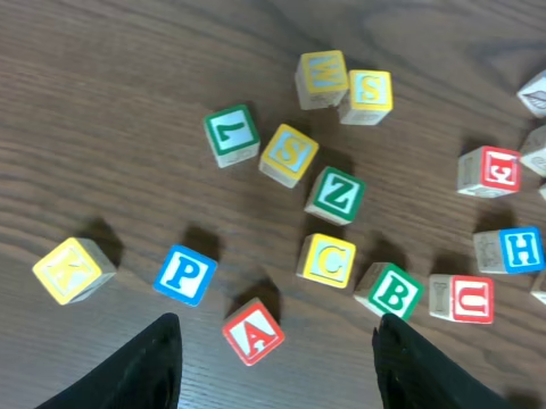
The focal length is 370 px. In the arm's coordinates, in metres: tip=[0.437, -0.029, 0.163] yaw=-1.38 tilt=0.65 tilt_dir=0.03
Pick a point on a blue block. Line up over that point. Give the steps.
Blue block: at (188, 267)
Spot straight below the gripper: (242, 296)
Gap right in the image ≈ -0.035 m
Gap up in the image ≈ 0.019 m
Image right, in the arm's axes = (cos(yaw), sin(yaw)) = (cos(-1.38), sin(-1.38)) = (0.190, -0.982)
Image up, in the arm's axes = (-sin(yaw), cos(yaw)) = (0.982, 0.190)
Move = gap right × image right + gap up × image up = -0.035 × (0.190, -0.982) + 0.019 × (0.982, 0.190) = (0.012, 0.038) m
New position = tip + move = (0.437, -0.029) + (0.012, 0.038) = (0.449, 0.009) m
Length of the move = √(0.012² + 0.038²) = 0.040 m
Lined up before the move (within 0.02 m)? 0.040 ≥ 0.02, so no
